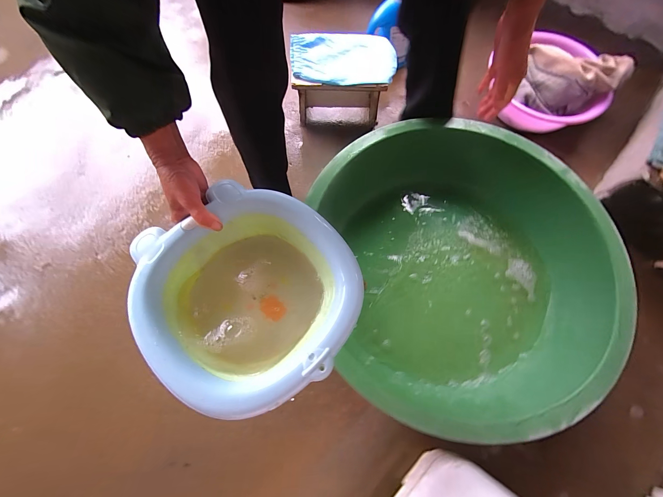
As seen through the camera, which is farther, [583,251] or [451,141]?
[451,141]

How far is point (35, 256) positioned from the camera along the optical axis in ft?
2.59

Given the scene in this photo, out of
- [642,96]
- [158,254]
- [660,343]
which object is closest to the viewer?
[158,254]

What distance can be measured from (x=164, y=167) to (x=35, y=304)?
2.353 feet

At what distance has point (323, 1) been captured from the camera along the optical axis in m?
1.10

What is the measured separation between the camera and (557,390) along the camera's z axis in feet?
1.87

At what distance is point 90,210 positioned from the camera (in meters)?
0.84

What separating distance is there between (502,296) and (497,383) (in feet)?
0.73

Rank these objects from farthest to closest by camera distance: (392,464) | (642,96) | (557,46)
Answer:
(642,96) > (557,46) > (392,464)

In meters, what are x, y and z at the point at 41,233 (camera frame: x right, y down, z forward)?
(-0.836, -0.042, 0.807)

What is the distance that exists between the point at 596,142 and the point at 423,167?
0.66 meters

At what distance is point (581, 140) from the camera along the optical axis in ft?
3.42

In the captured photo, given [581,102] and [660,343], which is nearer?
[660,343]

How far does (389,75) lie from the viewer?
0.81 m

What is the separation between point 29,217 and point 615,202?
1.72 meters

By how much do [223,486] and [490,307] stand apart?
0.80m

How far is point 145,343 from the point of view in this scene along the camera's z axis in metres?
0.33

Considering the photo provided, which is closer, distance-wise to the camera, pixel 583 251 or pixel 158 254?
pixel 158 254

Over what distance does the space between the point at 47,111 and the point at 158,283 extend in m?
1.10

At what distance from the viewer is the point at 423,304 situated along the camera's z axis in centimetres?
75.8

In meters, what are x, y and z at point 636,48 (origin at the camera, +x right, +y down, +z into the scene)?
(1.138, -0.747, 1.042)

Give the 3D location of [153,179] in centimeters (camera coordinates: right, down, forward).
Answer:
(-55.7, -21.5, 87.4)

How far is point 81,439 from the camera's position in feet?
2.05
